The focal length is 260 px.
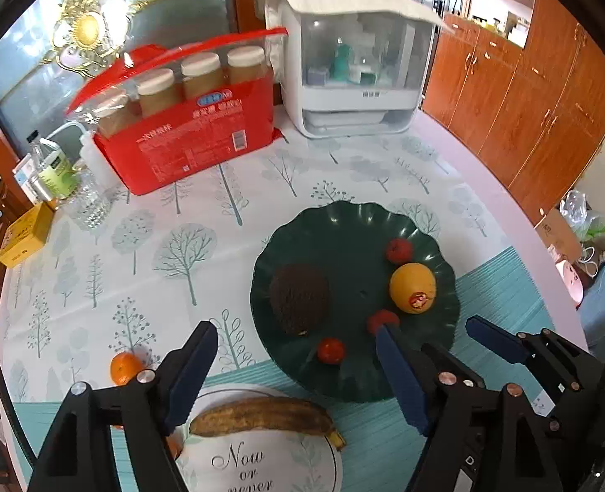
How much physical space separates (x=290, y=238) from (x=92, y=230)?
0.36 metres

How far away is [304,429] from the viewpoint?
192 mm

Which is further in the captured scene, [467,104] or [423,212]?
[467,104]

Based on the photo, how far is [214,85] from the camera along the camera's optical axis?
0.29 metres

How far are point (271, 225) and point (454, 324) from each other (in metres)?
0.26

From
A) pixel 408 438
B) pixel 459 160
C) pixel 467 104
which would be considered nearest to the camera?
pixel 408 438

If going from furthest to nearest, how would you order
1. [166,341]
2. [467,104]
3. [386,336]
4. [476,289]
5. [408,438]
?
[467,104] → [476,289] → [166,341] → [408,438] → [386,336]

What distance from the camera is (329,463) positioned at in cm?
19.0

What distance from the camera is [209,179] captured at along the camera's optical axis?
1.307ft

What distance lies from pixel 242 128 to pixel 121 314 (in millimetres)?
333

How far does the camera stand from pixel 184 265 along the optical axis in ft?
1.02

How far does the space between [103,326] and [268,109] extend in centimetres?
41.5

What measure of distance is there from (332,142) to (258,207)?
200mm

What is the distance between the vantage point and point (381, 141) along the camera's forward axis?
459 mm

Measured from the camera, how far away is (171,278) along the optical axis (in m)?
0.30

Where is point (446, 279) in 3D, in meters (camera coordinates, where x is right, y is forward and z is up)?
(0.176, 0.276, -0.039)

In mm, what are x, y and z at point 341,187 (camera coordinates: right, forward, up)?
(60, 385, 89)

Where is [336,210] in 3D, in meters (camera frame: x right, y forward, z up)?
(0.044, 0.329, 0.046)

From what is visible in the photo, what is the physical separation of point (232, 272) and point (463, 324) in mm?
302

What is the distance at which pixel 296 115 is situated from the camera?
41.1cm

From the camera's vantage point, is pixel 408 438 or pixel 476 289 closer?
pixel 408 438

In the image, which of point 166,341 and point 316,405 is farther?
point 166,341

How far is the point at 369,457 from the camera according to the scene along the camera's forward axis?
192mm
